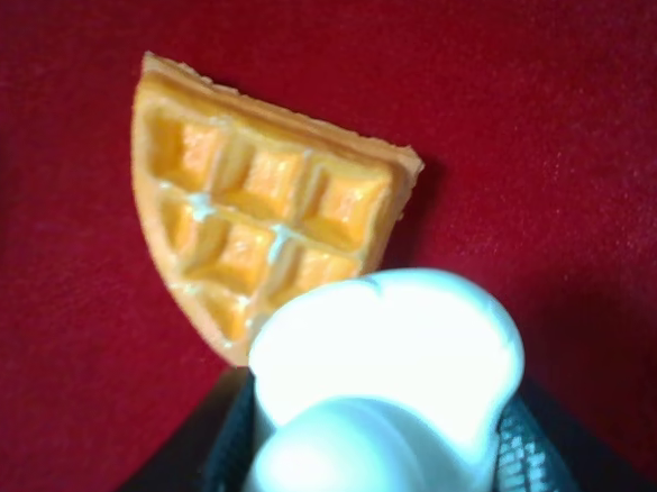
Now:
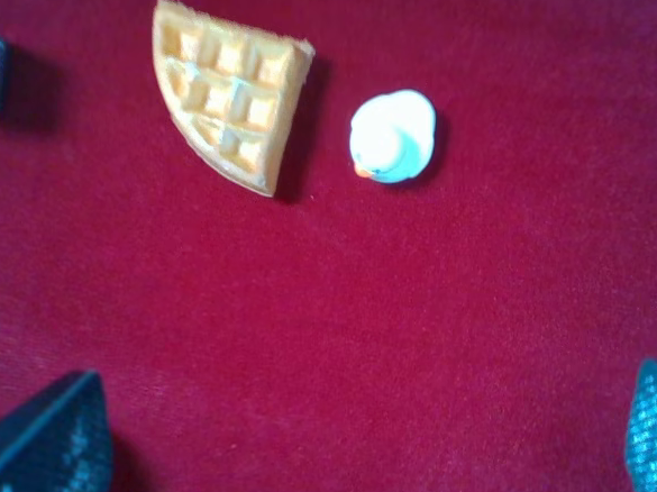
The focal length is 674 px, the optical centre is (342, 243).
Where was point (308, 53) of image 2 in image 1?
[412, 170]
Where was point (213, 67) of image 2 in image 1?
[241, 199]
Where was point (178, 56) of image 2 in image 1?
[177, 176]
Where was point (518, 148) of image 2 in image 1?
out of view
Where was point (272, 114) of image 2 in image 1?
hidden
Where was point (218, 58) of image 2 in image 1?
[248, 175]
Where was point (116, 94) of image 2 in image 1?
[73, 195]
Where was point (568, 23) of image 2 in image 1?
out of view
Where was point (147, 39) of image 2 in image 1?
[126, 105]
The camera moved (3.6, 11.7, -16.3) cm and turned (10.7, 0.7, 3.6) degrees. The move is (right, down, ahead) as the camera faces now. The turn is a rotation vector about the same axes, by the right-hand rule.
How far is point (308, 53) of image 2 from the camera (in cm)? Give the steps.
Same point in image 1: (412, 170)
Lens distortion: small
With the camera's turn undone = (412, 170) rotated by (-10.7, -0.7, -3.6) degrees = (403, 292)
Parallax in y = 292 − 53 = 239 px
Pixels from centre = 292 − 243 = 49 px
Depth = (focal length × move down − pixels from centre × move ahead) ÷ parallax = (674 × 11.7 − 49 × (-16.3)) ÷ 239 = (7885.8 − (-798.7)) ÷ 239 = 8684.5 ÷ 239 = 36.3 cm
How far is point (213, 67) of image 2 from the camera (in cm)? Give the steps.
Same point in image 1: (241, 199)
Lens distortion: small
With the camera's turn undone = (241, 199) rotated by (-10.7, -0.7, -3.6) degrees = (233, 332)
Parallax in y = 332 − 67 = 265 px
Pixels from centre = 332 − 243 = 89 px
Depth = (focal length × move down − pixels from centre × move ahead) ÷ parallax = (674 × 11.7 − 89 × (-16.3)) ÷ 265 = (7885.8 − (-1450.7)) ÷ 265 = 9336.5 ÷ 265 = 35.2 cm
